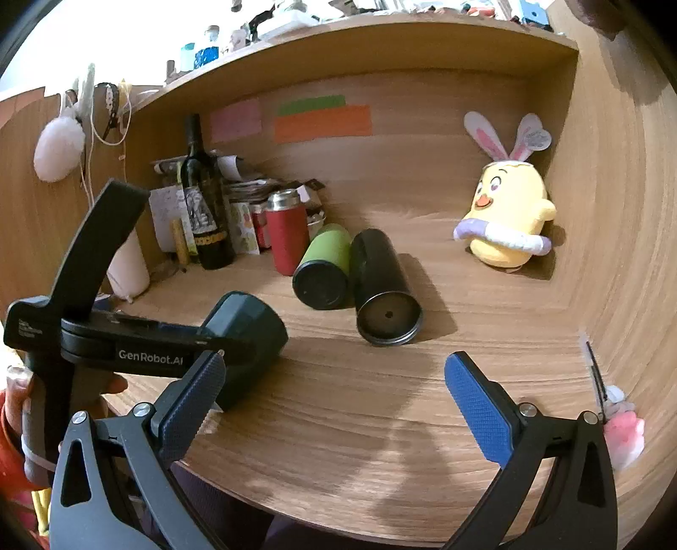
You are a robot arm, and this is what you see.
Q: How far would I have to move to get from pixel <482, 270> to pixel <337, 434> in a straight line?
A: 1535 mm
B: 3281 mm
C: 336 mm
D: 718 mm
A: C
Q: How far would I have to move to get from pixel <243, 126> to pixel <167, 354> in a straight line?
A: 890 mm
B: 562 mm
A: B
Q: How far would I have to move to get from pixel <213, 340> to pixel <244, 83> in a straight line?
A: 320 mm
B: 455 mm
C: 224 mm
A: B
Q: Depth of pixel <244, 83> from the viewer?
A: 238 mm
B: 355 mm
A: B
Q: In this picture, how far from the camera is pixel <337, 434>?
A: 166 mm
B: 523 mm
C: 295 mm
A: A
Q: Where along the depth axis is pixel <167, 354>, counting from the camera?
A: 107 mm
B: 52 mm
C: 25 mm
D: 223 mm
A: A
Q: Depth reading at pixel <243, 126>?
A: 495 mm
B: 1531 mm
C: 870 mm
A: A
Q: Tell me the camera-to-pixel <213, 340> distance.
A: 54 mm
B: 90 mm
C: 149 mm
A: C
